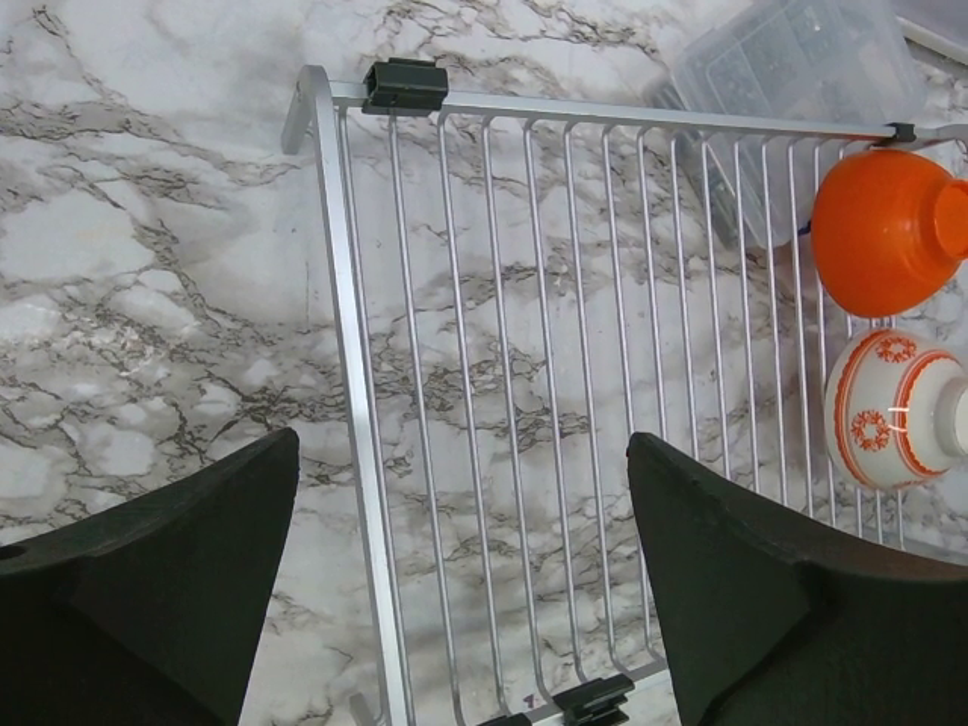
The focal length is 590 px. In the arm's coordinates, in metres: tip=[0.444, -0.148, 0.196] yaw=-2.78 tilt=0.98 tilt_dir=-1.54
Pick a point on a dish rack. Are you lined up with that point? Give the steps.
Dish rack: pixel (542, 301)
Spot straight below the gripper: (375, 425)
Gap right in the picture ≈ 0.121 m
Gap up in the picture ≈ 0.065 m
Picture right, in the arm's axes = (cos(yaw), sin(yaw)) = (cos(-2.78), sin(-2.78)) = (-0.935, -0.354)
Picture up, in the arm's axes = (-sin(yaw), cos(yaw)) = (0.354, -0.935)
Move = gap right × picture right + gap up × picture up = 0.121 × (-0.935, -0.354) + 0.065 × (0.354, -0.935) = (-0.090, -0.104) m
Goal = tip + move = (0.444, -0.148) + (-0.090, -0.104) = (0.354, -0.252) m
Length of the move = √((-0.090)² + (-0.104)²) = 0.138 m
Lined up (within 0.02 m)? 0.138 ≥ 0.02, so no
